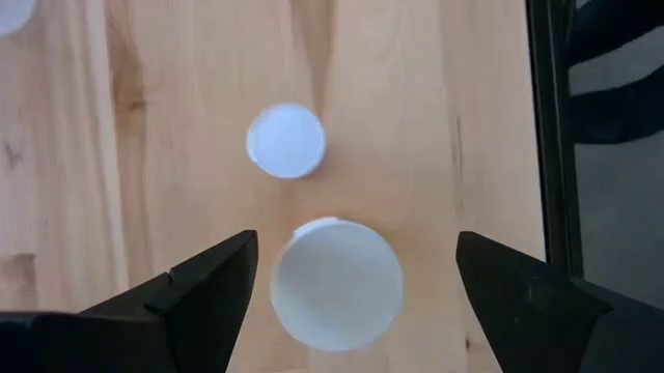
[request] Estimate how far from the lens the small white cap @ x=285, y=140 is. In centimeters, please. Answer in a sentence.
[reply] The small white cap @ x=285, y=140 has a depth from the camera of 12.2 cm.
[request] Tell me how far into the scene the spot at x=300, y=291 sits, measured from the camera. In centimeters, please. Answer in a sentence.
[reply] Along the camera's viewing axis, the spot at x=300, y=291 is 12.2 cm out.
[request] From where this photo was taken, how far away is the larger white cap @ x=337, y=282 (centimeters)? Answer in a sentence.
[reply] The larger white cap @ x=337, y=282 has a depth from the camera of 12.3 cm.
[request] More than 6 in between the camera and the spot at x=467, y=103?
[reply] yes
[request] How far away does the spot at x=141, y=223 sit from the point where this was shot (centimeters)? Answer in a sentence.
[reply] Along the camera's viewing axis, the spot at x=141, y=223 is 17.7 cm out.
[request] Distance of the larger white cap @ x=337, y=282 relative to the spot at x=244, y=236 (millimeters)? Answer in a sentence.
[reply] The real-world distance between the spot at x=244, y=236 and the larger white cap @ x=337, y=282 is approximately 43 mm.
